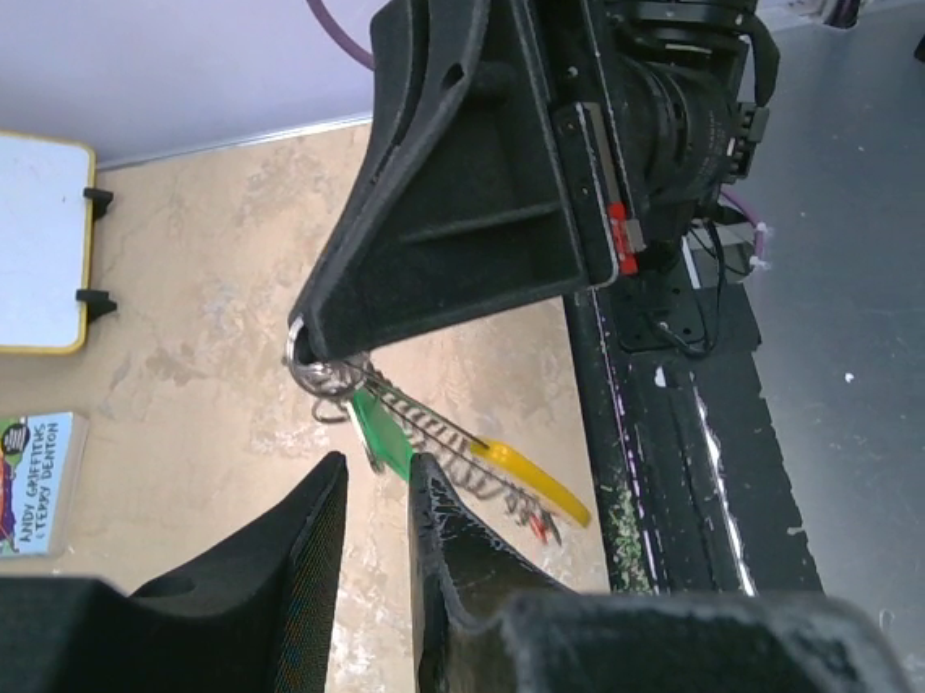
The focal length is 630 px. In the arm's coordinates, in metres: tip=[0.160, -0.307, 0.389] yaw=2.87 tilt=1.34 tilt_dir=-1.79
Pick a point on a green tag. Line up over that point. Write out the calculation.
Green tag: pixel (370, 409)
Going straight down, the gripper lands at: (508, 633)
Error right in the image ≈ -0.005 m
Error up in the image ≈ 0.018 m
Image right, in the arm's axes = (cos(yaw), sin(yaw)) = (cos(2.87), sin(2.87)) = (-0.963, 0.268)
Image up, in the arm's axes = (-sin(yaw), cos(yaw)) = (-0.268, -0.963)
Move = error right × image right + error up × image up = -0.005 × (-0.963, 0.268) + 0.018 × (-0.268, -0.963) = (0.000, -0.019) m
Target = tip + move = (0.160, -0.307) + (0.000, -0.019) = (0.160, -0.326) m
Length of the move = √(0.000² + (-0.019)²) = 0.019 m
Lined up already (within 0.02 m)? 0.019 < 0.02, so yes
